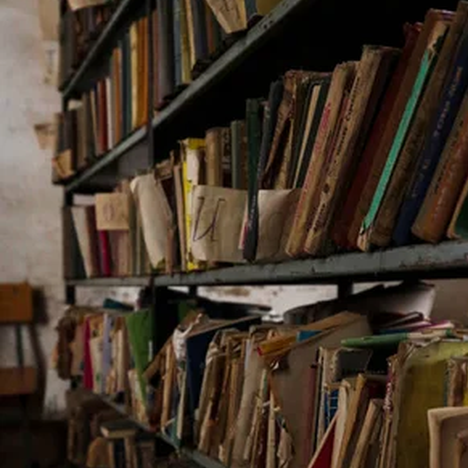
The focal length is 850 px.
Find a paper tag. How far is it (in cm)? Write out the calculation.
Location: (217, 224)
Edges: (214, 259), (219, 187)
Span in the image = √((219 - 214)² + (259 - 187)²) = 72 px
Physical span ≈ 10.1 cm
Distance from the camera = focal length × physical span / span in the image = 850 × 10.1 / 72 = 119.2 cm
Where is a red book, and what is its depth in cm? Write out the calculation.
Location: (373, 153)
Edges: (343, 248), (415, 23)
Span in the image = √((415 - 343)² + (248 - 23)²) = 236 px
Physical span ≈ 23.8 cm
Distance from the camera = focal length × physical span / span in the image = 850 × 23.8 / 236 = 85.7 cm
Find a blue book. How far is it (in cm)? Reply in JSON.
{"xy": [439, 131], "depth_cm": 74.8}
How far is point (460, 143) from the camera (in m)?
0.724
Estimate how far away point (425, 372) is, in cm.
76.7
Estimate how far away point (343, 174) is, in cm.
87.9
